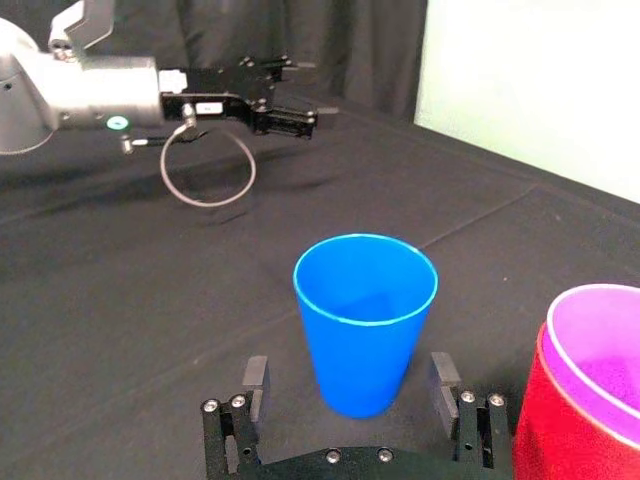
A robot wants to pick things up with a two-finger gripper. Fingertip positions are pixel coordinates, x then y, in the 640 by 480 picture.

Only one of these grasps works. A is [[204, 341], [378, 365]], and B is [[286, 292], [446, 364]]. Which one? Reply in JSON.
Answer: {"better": "B", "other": "finger_hits_object"}

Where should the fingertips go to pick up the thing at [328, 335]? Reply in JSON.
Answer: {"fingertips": [[276, 312], [451, 327]]}

